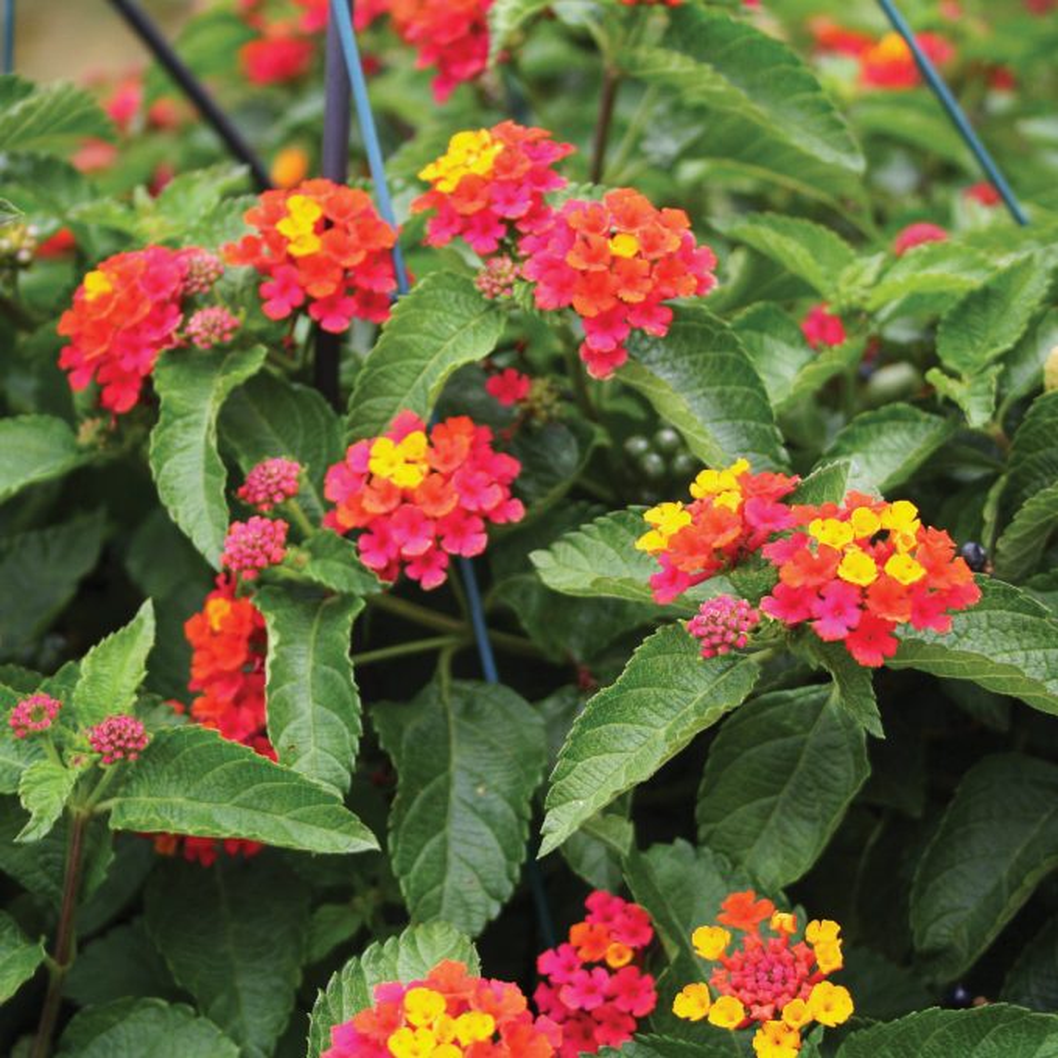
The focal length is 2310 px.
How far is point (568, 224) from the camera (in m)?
0.495
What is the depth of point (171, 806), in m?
0.469
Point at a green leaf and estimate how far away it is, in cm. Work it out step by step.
Location: (232, 797)
Endpoints: (129, 775), (372, 834)
Span in pixels = √((372 − 129)² + (834 − 775)²) = 250 px
Real span ≈ 5.0 cm
Distance from the camera = focal length × real span ÷ span in pixels = 2310 × 5.0 ÷ 250 = 46.2 cm
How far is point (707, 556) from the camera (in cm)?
45.1
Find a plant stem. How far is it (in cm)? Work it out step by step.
Location: (604, 122)
Endpoints: (595, 182), (612, 69)
Span in pixels = √((612 − 595)² + (182 − 69)²) = 114 px
Real span ≈ 3.0 cm
Distance from the camera = focal length × real span ÷ span in pixels = 2310 × 3.0 ÷ 114 = 60.8 cm
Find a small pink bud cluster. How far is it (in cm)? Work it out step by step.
Location: (724, 624)
Endpoints: (696, 638), (755, 610)
Span in pixels = √((755 − 696)² + (638 − 610)²) = 65 px
Real span ≈ 1.3 cm
Distance from the camera = focal length × real span ÷ span in pixels = 2310 × 1.3 ÷ 65 = 46.2 cm
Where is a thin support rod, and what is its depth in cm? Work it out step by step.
Location: (338, 175)
Endpoints: (332, 19), (332, 405)
Span in pixels = 405 − 19 = 386 px
Real span ≈ 9.2 cm
Distance from the camera = focal length × real span ÷ span in pixels = 2310 × 9.2 ÷ 386 = 55.1 cm
